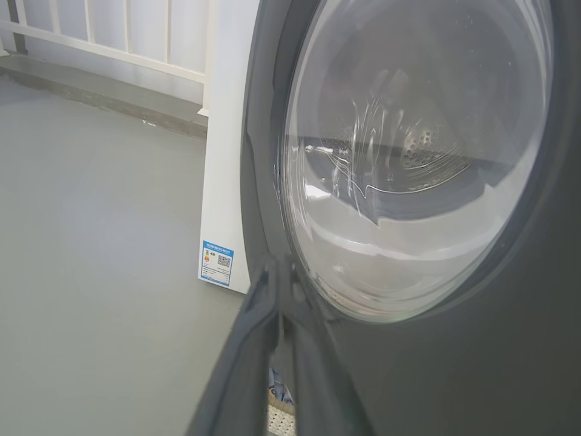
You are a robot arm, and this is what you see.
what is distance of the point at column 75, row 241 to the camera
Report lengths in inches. 26.2
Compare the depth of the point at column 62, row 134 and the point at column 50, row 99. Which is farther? point at column 50, row 99
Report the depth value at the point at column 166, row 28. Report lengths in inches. 44.1
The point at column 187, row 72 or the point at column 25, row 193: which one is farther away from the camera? point at column 187, row 72
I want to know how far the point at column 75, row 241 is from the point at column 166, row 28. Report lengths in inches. 35.8
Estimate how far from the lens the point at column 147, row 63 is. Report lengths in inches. 47.5
